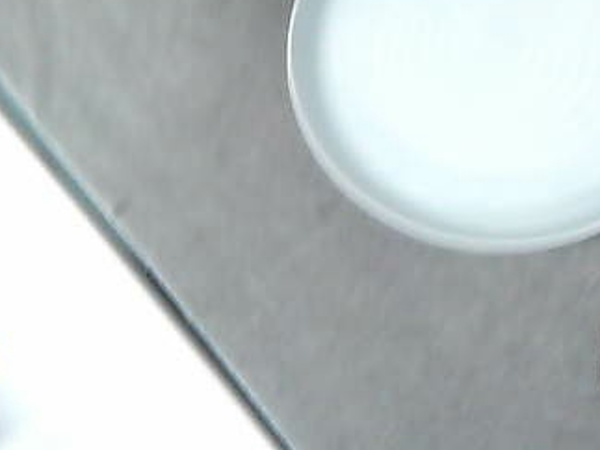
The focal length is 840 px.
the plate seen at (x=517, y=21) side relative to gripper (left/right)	right
